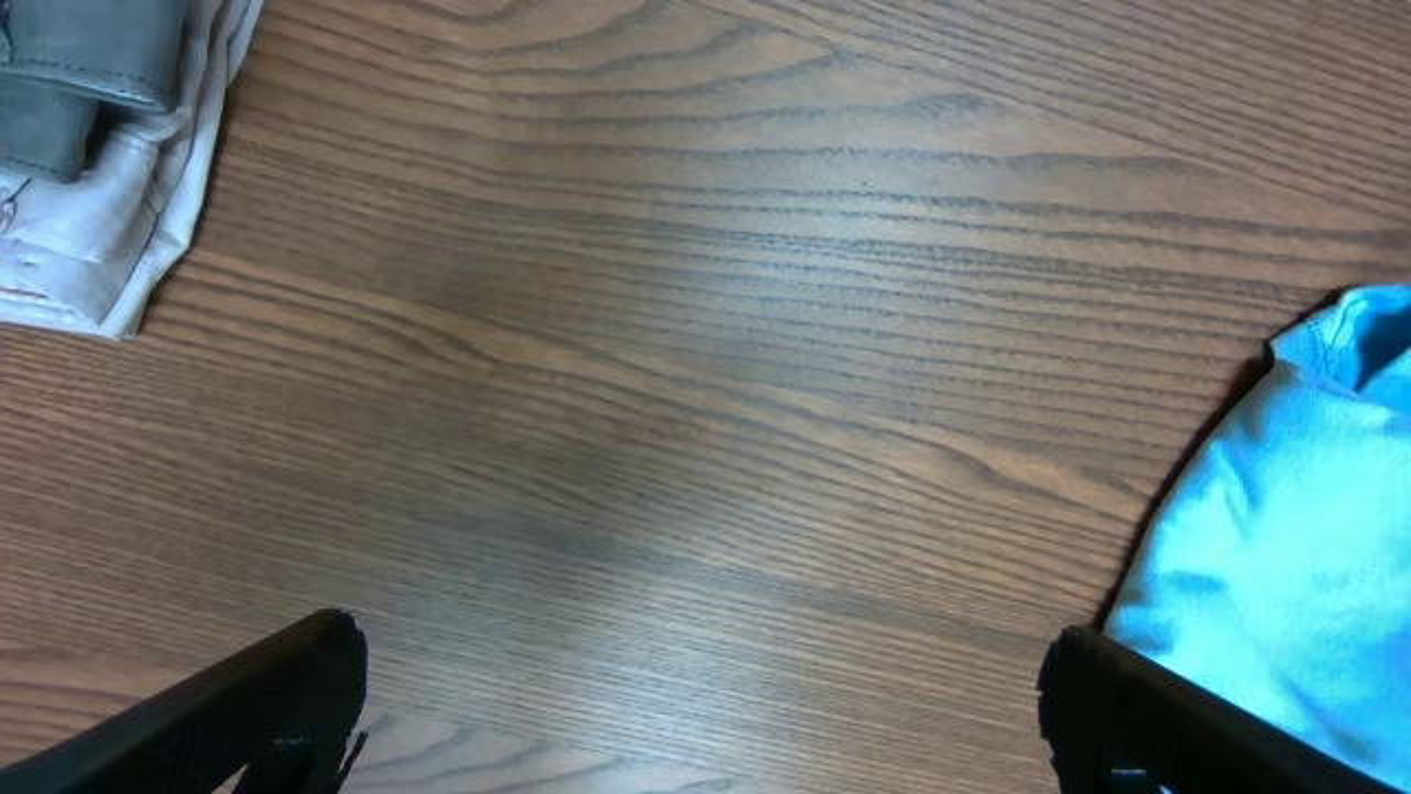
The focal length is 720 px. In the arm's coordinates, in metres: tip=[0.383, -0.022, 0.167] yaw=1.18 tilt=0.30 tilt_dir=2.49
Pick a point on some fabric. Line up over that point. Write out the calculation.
Fabric: pixel (1266, 587)
Going straight down, the gripper lands at: (670, 411)
Offset right in the picture ≈ 0.235 m
Offset up in the picture ≈ -0.071 m
Picture right, in the arm's axes = (cos(yaw), sin(yaw)) = (cos(1.18), sin(1.18)) = (0.381, 0.925)
Picture up, in the arm's axes = (-sin(yaw), cos(yaw)) = (-0.925, 0.381)
Move = offset right × picture right + offset up × picture up = 0.235 × (0.381, 0.925) + (-0.071) × (-0.925, 0.381) = (0.155, 0.190) m
Goal = tip + move = (0.383, -0.022) + (0.155, 0.190) = (0.538, 0.168) m
Distance to move = √(0.155² + 0.190²) = 0.245 m
Lined up already (within 0.02 m)? 0.245 ≥ 0.02, so no
